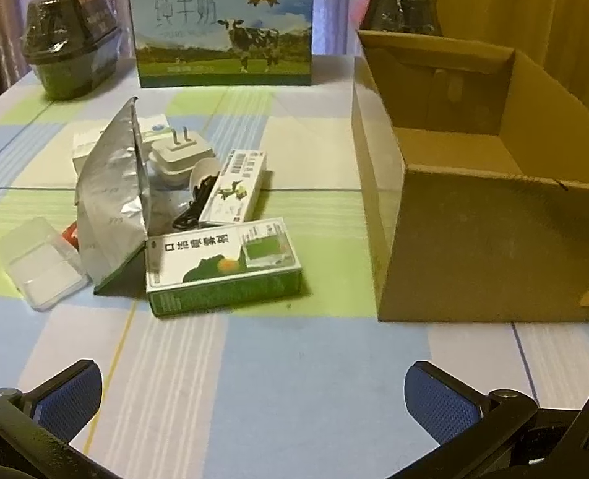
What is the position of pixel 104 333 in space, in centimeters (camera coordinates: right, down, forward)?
(-15.5, 7.7, 35.4)

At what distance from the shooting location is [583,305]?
355 millimetres

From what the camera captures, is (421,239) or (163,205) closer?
(421,239)

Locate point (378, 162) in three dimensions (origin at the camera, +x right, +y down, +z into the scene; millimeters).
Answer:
(72, -65, 389)

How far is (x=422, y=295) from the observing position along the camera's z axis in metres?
0.358

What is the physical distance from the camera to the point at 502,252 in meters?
0.323

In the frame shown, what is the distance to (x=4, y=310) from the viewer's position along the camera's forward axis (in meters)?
0.364

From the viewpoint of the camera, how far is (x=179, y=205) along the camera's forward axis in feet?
1.542

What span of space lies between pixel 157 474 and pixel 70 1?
2.229 ft

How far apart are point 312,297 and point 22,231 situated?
12.84 inches

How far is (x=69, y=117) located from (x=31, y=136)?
7.4cm

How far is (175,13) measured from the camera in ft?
2.116

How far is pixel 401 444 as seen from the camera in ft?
0.952

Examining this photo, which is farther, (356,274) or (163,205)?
(163,205)

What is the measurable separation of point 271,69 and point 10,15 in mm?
1383

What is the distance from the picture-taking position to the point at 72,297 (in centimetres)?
38.1

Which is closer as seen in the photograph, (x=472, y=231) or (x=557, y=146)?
(x=472, y=231)
